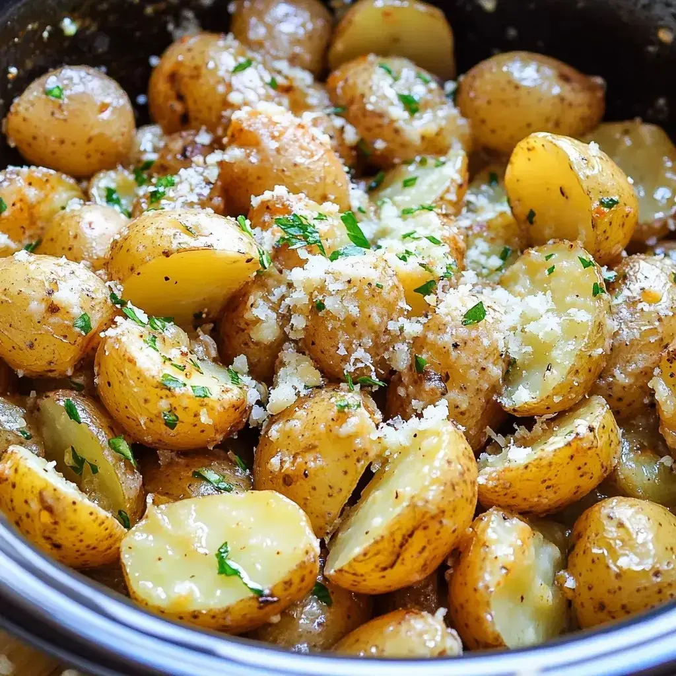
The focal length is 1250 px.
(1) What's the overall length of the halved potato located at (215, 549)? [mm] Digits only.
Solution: 49
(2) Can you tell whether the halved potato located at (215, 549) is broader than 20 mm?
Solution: Yes
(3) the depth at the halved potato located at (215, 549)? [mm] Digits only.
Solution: 316
